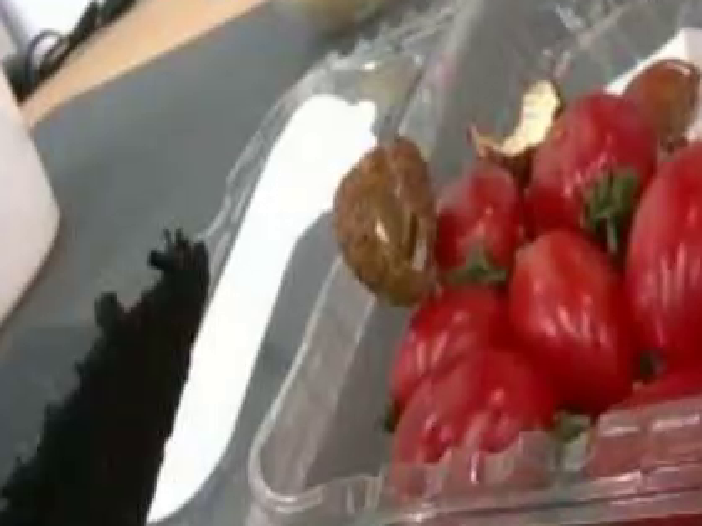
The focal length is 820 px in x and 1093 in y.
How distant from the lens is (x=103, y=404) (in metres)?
0.105

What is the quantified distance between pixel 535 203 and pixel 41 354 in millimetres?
113

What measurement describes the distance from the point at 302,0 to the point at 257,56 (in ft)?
0.282

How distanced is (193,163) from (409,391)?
0.279m

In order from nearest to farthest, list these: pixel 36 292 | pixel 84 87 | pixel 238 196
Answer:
pixel 238 196, pixel 36 292, pixel 84 87

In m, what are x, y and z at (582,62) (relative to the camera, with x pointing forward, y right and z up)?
(0.257, 0.075, 0.049)

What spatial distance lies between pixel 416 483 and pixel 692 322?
5.3 cm

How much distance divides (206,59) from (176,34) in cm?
13.3

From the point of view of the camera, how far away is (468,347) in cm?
15.6

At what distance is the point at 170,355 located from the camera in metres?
0.124

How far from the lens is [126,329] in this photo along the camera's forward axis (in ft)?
0.365

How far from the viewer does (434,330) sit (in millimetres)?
163

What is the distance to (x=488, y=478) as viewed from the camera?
0.134 m

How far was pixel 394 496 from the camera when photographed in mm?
142

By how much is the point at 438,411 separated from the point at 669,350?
0.139ft

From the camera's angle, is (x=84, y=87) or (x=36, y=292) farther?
(x=84, y=87)

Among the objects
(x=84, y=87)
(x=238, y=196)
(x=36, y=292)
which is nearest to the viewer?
(x=238, y=196)

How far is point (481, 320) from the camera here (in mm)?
159

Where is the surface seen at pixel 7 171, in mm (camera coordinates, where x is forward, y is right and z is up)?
(397, -158, 32)

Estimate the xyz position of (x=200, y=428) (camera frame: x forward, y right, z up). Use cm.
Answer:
(23.8, -4.2, -3.5)

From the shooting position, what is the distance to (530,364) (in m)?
0.150

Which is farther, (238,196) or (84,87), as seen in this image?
(84,87)
